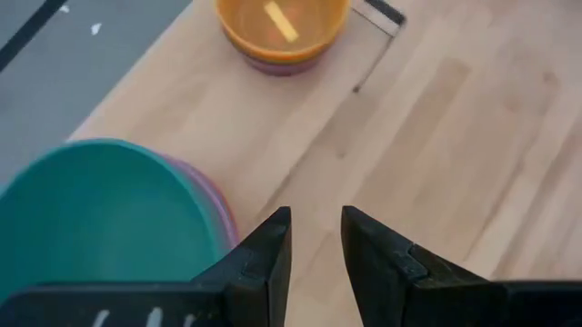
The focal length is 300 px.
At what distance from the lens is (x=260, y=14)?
285 millimetres

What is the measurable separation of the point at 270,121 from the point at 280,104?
21mm

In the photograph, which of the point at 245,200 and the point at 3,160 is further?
the point at 3,160

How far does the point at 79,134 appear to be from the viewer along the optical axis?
0.285 meters

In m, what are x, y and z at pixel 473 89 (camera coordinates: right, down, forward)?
(0.292, -0.125, 0.474)

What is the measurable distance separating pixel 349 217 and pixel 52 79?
1628 mm

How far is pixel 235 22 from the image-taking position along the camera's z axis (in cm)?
27.1

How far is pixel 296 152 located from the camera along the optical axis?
0.298 m

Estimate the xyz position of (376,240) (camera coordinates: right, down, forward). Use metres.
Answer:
(0.021, 0.019, 0.074)

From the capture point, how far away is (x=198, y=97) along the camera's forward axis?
0.299 metres

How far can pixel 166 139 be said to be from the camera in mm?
290

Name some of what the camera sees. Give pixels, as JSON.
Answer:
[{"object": "teal bowl", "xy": [100, 218]}]

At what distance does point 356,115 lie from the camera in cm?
45.7

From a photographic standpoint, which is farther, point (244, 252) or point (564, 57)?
point (564, 57)

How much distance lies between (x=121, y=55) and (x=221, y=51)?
1.257 m

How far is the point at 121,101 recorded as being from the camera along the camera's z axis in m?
0.292

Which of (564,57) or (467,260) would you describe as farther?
(564,57)

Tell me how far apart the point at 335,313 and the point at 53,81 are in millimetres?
1503
